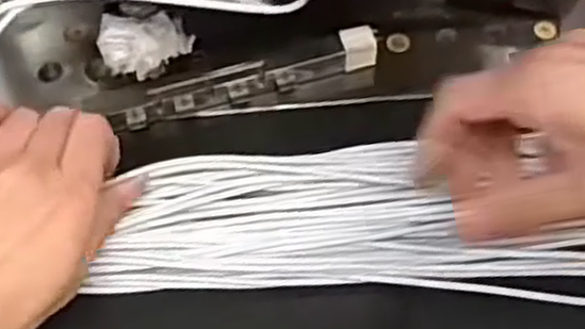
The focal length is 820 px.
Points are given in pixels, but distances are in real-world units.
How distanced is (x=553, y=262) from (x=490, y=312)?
4.5cm

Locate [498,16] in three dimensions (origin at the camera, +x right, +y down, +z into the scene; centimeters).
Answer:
(12.4, -8.9, 50.4)

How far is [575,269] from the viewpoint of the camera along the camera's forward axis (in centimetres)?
41.9

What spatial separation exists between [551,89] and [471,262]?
0.423ft

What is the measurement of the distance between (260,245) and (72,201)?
0.102m

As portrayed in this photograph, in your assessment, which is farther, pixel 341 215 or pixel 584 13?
pixel 584 13

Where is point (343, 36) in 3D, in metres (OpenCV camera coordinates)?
(0.029, -0.074, 0.479)

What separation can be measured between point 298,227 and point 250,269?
0.112 feet

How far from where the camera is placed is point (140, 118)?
464mm

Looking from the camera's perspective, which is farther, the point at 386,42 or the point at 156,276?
the point at 386,42

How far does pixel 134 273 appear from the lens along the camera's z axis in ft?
1.337

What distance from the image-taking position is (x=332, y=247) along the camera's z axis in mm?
419

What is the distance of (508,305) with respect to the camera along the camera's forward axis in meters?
0.406

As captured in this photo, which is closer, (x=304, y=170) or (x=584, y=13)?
(x=304, y=170)

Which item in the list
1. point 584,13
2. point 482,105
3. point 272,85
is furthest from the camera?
point 584,13

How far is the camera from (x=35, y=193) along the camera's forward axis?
14.18 inches

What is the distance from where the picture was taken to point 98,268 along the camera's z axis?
40.5 centimetres

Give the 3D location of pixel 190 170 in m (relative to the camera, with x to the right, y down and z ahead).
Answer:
(-0.055, 0.004, 0.438)

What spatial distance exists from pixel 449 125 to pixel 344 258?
0.323 feet

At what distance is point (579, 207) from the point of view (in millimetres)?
308

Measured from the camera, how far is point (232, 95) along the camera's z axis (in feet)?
1.546

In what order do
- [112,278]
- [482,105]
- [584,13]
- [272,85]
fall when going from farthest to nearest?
[584,13] → [272,85] → [112,278] → [482,105]

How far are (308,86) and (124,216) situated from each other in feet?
0.453
